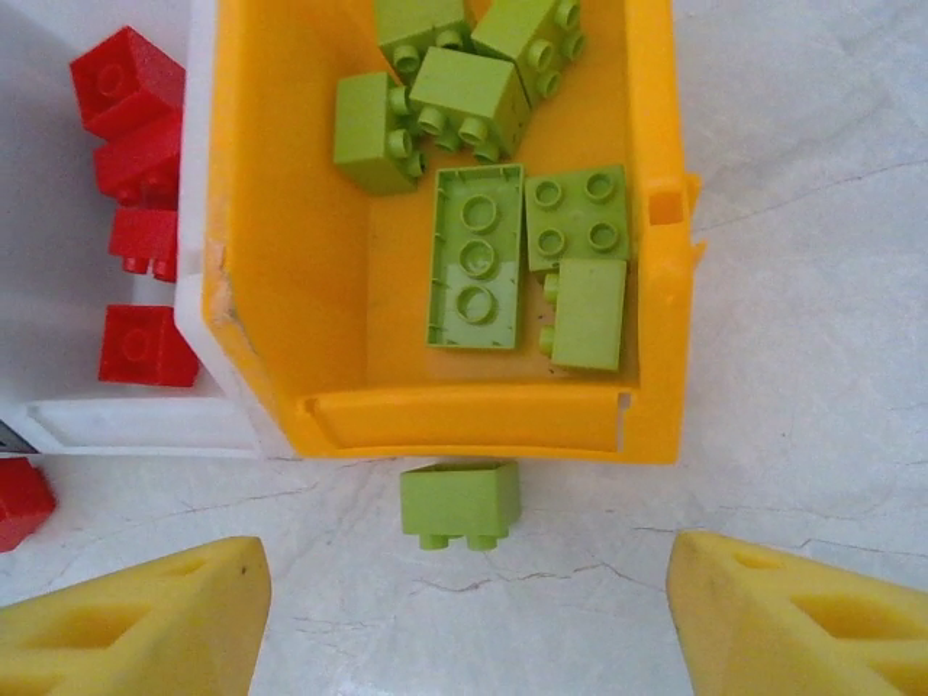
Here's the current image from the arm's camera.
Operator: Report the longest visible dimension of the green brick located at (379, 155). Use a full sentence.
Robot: The span of the green brick located at (379, 155) along its longest direction is 41 mm.
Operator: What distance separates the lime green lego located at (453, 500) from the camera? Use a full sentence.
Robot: The lime green lego located at (453, 500) lies at roughly 173 mm from the camera.
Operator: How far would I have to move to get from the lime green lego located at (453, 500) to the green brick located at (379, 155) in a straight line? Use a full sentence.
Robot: The actual distance between the lime green lego located at (453, 500) and the green brick located at (379, 155) is close to 114 mm.
